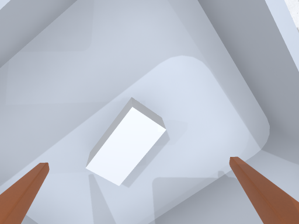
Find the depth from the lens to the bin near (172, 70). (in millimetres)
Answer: 165 millimetres.
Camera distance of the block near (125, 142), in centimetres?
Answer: 15.8 centimetres.
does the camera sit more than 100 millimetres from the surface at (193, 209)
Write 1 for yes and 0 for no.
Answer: 1
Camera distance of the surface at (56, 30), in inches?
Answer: 5.8 inches.
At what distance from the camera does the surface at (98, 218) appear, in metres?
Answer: 0.208 metres.
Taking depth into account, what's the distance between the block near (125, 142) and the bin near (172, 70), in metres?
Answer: 0.061 metres.
